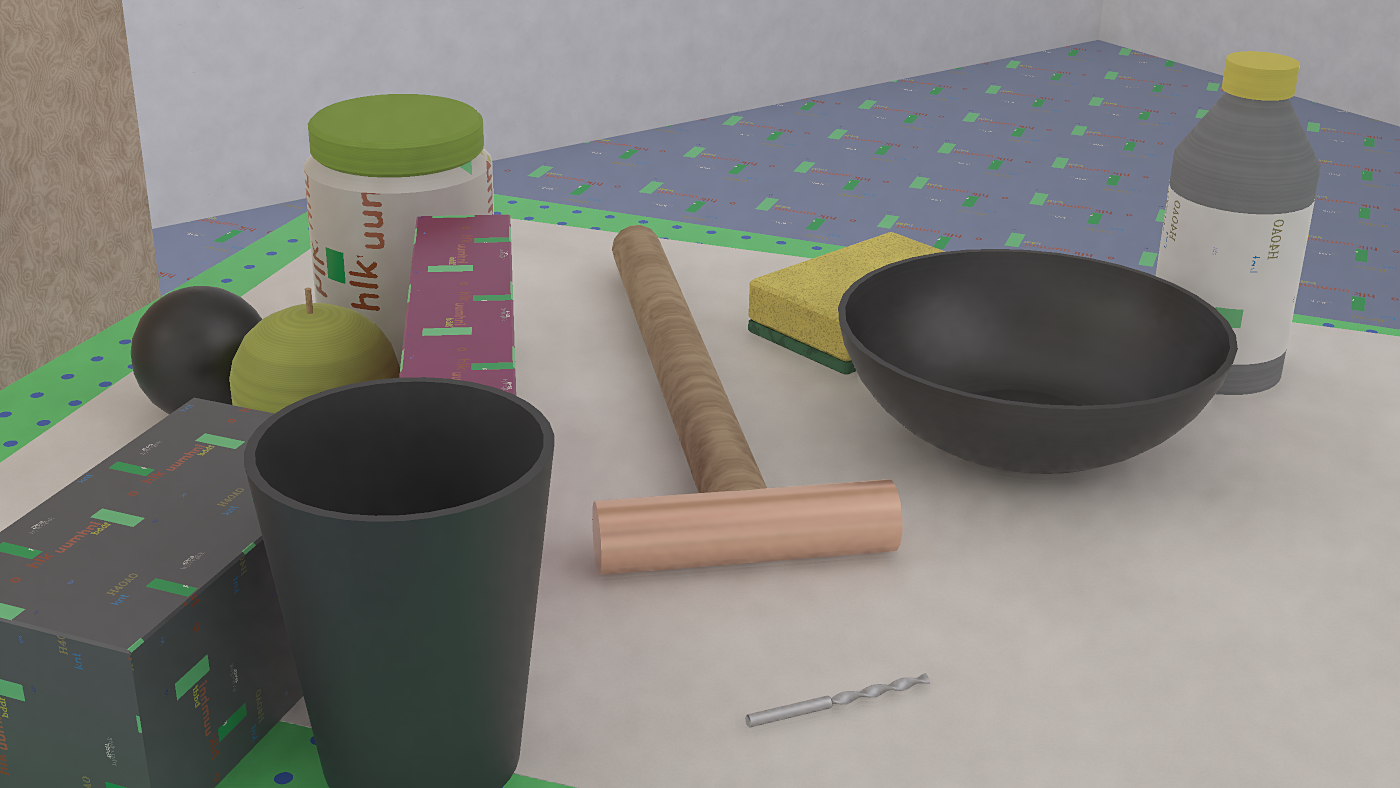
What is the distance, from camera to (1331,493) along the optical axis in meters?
0.679

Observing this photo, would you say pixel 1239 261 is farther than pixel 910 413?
Yes

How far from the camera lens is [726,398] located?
699 millimetres

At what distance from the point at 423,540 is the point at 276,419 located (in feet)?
0.239

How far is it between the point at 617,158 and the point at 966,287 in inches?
123.63

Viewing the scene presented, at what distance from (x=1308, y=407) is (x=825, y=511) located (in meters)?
0.262

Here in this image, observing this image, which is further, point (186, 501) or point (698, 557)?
point (698, 557)

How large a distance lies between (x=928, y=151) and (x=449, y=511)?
11.817 feet

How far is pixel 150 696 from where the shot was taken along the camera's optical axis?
46.6 cm

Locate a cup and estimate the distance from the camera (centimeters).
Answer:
(411, 587), 44.8 centimeters

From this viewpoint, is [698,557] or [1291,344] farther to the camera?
[1291,344]

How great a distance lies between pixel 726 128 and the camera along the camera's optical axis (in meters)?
4.073

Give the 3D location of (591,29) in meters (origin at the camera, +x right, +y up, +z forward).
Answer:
(-0.245, 0.824, 3.853)

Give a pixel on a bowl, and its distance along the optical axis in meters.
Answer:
[1034,355], 0.763 meters

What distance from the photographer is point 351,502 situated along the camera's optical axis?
51.4cm

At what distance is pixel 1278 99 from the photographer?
2.345 feet

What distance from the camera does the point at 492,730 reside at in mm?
490

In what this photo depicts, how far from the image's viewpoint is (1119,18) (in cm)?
481.1

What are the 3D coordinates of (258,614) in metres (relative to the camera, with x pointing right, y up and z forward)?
(-0.133, -0.066, 0.512)
